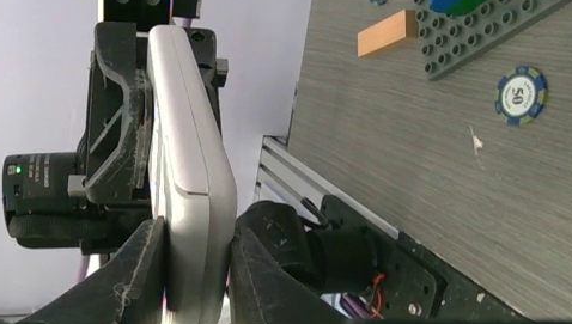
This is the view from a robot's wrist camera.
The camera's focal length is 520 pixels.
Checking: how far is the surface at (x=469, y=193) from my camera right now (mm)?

420 millimetres.

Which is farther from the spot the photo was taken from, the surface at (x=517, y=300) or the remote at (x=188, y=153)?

The surface at (x=517, y=300).

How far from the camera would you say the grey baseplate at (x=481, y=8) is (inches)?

16 inches.

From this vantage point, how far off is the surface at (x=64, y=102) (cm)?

65 centimetres.

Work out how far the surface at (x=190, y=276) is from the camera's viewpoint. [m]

0.13 metres.

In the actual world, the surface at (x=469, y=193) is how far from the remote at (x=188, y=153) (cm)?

33 centimetres.

